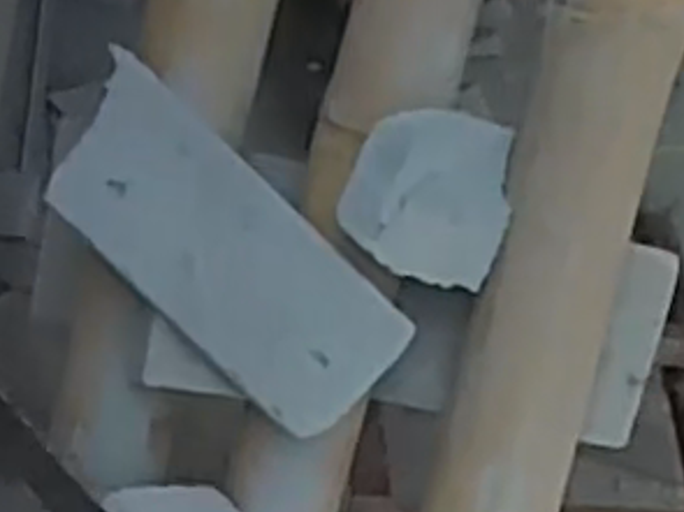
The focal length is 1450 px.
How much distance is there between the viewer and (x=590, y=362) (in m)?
0.711

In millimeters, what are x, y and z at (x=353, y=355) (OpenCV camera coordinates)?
(5, 45, 664)

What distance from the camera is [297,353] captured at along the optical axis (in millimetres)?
661

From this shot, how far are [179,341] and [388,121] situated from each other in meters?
0.139

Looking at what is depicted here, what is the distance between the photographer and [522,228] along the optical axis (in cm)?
68.5

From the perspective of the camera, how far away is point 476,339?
2.288 feet

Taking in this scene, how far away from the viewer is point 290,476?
69.7 cm

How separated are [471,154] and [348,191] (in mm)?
61

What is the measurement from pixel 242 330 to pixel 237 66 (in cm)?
12.5

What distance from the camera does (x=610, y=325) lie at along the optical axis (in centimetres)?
72.8

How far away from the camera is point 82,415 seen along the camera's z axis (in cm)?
71.2

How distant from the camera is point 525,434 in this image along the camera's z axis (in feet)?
2.263

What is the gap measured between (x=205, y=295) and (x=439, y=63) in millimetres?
152

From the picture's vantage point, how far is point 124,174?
25.78 inches

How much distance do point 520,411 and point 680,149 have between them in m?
2.136

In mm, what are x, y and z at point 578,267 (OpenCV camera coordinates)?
(109, 5, 683)

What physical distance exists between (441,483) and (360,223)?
0.142 meters

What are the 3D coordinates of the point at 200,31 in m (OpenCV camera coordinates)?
(-0.067, -0.106, 0.682)
